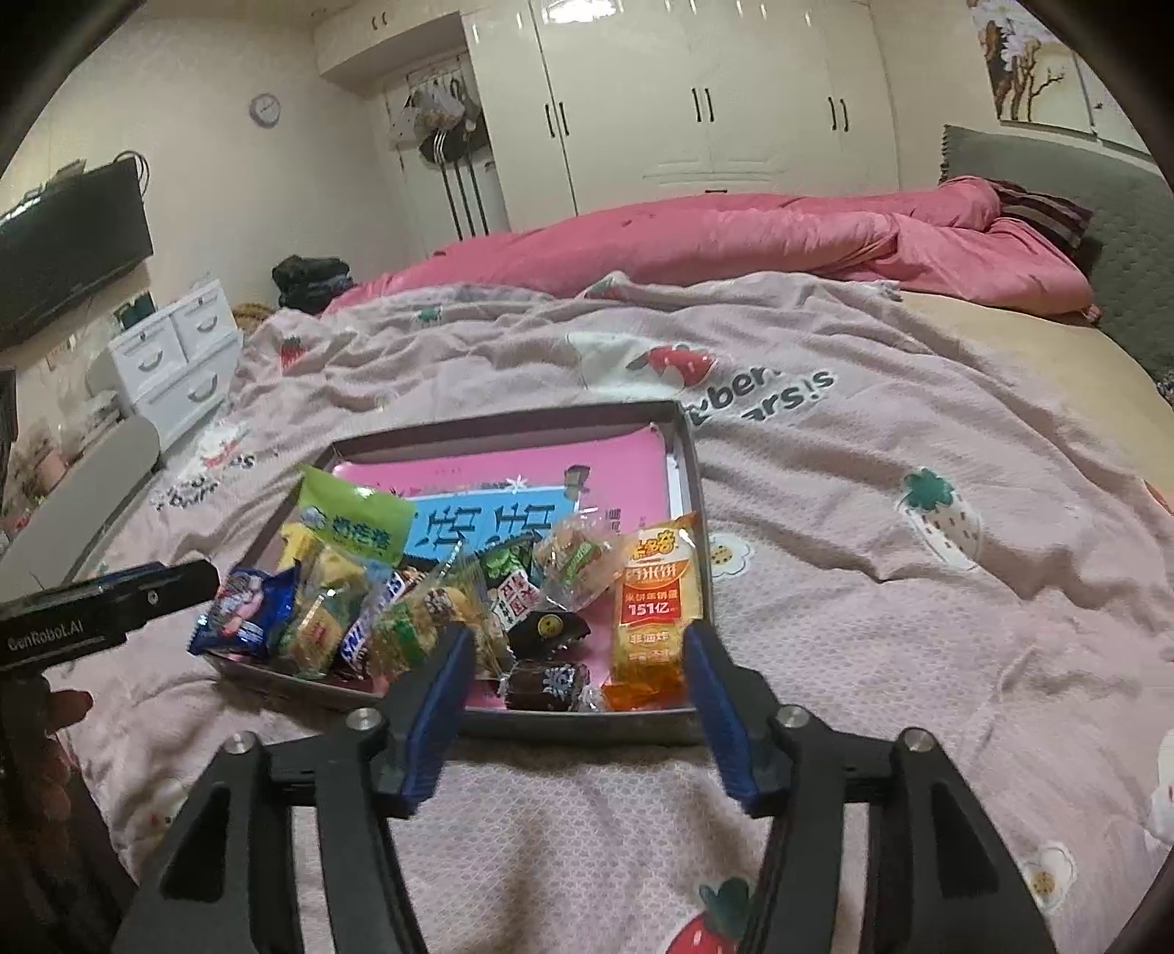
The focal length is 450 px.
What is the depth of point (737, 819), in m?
0.124
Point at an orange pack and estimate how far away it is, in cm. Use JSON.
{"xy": [658, 594], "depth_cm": 18.8}
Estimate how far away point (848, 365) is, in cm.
33.4
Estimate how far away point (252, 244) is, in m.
1.465
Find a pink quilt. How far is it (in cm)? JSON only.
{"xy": [866, 240], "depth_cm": 60.6}
